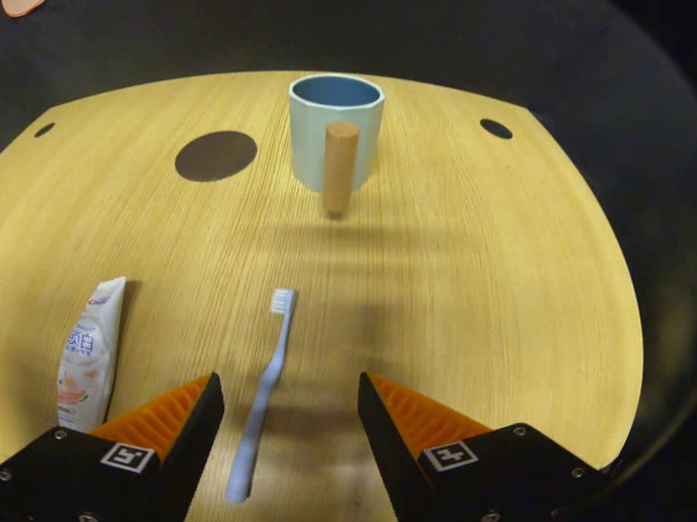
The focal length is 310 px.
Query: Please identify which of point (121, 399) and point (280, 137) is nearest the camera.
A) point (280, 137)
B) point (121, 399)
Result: B
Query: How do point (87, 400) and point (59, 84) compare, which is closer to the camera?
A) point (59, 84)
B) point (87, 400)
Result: B
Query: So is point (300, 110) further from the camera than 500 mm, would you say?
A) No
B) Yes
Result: A
